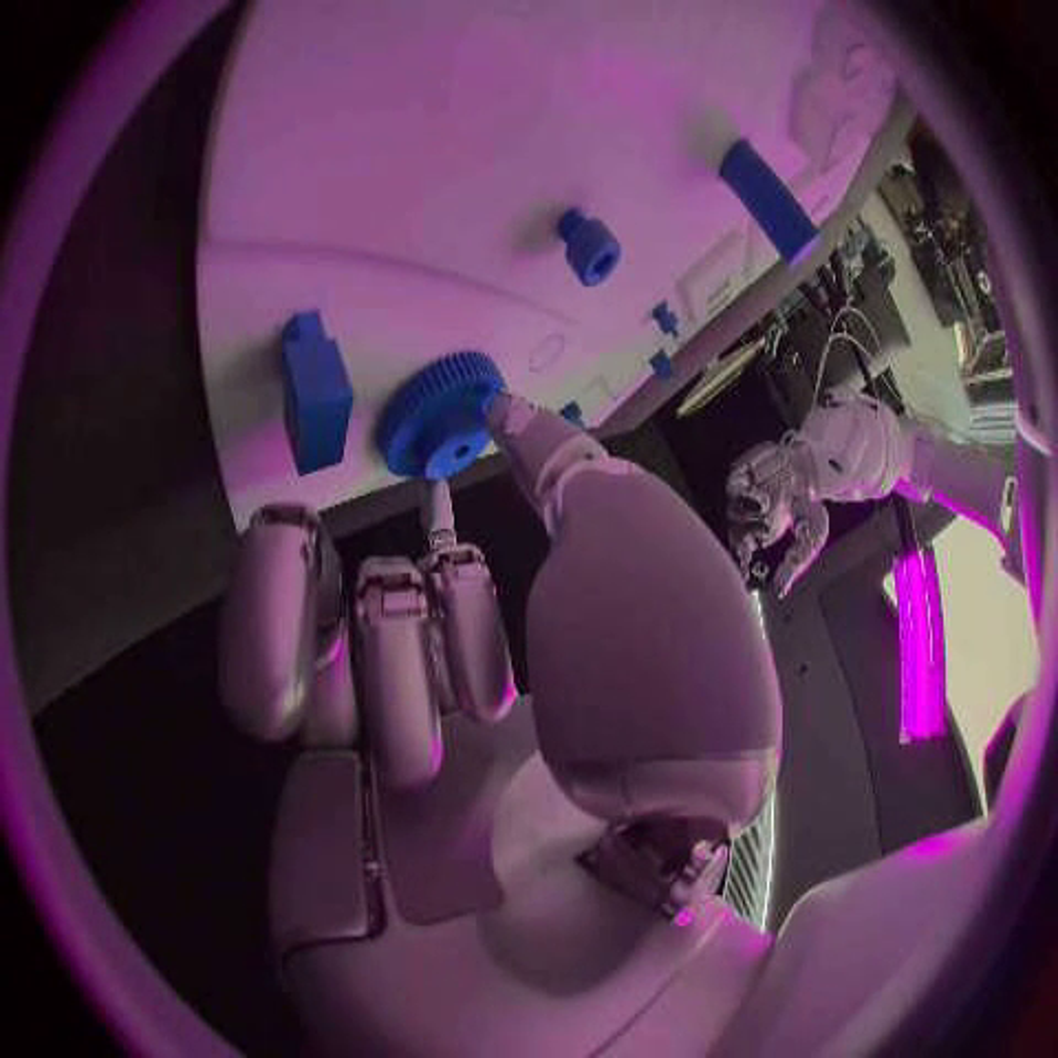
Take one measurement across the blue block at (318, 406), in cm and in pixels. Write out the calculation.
Physical span ~ 3.3 cm
Edge pixels: (311, 311), (324, 467)
Apparent span = sqrt((324 - 311)**2 + (467 - 311)**2) = 157 px
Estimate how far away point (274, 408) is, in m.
0.072
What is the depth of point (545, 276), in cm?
9.5
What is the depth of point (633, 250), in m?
0.105
